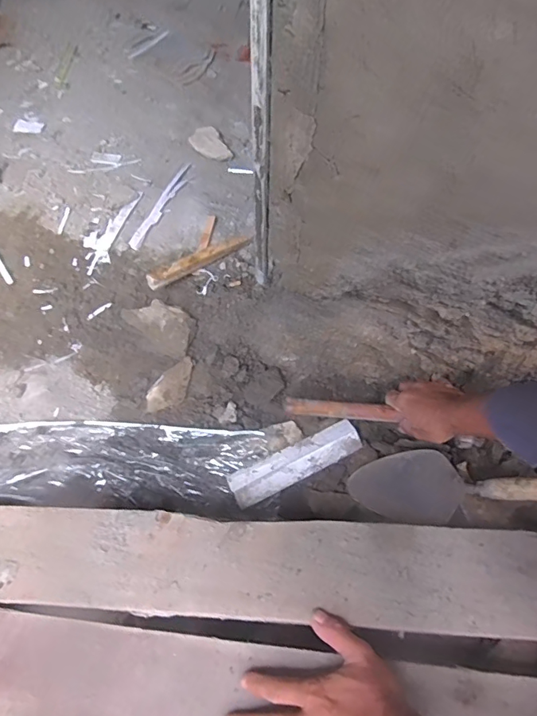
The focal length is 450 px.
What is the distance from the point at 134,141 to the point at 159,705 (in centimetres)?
110.2

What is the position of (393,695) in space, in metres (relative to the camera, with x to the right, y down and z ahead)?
(0.123, 0.332, 0.444)

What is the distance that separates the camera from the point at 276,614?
51.3 centimetres

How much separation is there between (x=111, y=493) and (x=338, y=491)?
34.9 cm

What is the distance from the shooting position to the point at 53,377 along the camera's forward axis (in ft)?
2.52

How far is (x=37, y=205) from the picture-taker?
92.7 centimetres

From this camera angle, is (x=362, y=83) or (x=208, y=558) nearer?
(x=362, y=83)

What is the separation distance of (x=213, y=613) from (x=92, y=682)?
5.82 inches

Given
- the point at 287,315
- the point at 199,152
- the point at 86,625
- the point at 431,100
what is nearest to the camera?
the point at 431,100

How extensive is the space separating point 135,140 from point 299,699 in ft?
3.73

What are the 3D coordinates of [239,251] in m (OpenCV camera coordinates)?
(-0.055, -0.202, 0.858)

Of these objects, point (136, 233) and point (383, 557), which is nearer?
point (383, 557)

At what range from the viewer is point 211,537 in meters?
0.56

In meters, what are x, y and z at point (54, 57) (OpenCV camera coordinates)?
(-0.619, -0.872, 1.308)

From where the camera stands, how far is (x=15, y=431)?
73.0cm

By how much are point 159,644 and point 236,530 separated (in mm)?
149

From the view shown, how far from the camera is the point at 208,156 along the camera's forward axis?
1048mm

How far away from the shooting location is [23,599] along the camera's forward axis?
542 millimetres

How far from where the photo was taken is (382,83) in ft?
1.27

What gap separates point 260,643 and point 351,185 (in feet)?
1.70

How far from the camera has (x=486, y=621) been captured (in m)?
0.50

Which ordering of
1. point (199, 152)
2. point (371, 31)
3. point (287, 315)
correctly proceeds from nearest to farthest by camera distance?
1. point (371, 31)
2. point (287, 315)
3. point (199, 152)

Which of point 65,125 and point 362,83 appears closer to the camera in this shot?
point 362,83
